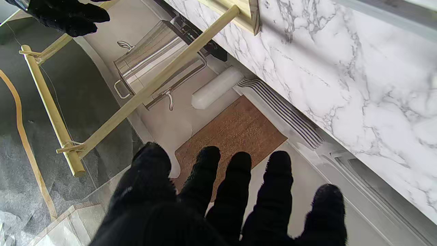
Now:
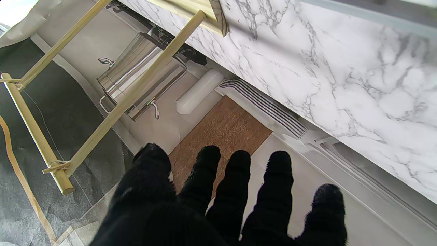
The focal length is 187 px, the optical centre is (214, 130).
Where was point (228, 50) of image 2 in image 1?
[254, 49]
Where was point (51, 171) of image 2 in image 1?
[64, 151]
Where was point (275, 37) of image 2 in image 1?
[312, 43]
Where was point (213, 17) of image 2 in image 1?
[248, 15]
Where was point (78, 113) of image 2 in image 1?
[91, 94]
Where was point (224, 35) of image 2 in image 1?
[255, 33]
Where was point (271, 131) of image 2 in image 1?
[286, 138]
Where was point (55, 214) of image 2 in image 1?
[59, 192]
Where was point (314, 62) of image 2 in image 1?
[351, 75]
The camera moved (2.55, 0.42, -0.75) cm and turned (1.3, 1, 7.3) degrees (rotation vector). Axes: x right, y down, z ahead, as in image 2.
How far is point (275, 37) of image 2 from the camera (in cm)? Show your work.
Same point in image 1: (312, 43)
Lens distortion: small
With the camera's turn undone = (312, 43) rotated by (-1.3, -1, -7.3) degrees = (296, 38)
Parallax in x = 296 - 275 = 21 px
Pixels from centre = 296 - 214 = 82 px
Depth = (focal length * move right - pixels from centre * move ahead) / parallax = (187 * 2.55 - 82 * (-0.75)) / 21 = (476.85 - (-61.5)) / 21 = 538.35 / 21 = 25.6 cm
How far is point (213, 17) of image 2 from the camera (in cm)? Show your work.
Same point in image 1: (248, 15)
Lens distortion: small
With the camera's turn undone = (248, 15) rotated by (-1.3, -1, -7.3) degrees = (230, 18)
Parallax in x = 230 - 213 = 17 px
Pixels from centre = 230 - 214 = 16 px
Depth = (focal length * move right - pixels from centre * move ahead) / parallax = (187 * 2.55 - 16 * (-0.75)) / 17 = (476.85 - (-12)) / 17 = 488.85 / 17 = 28.8 cm
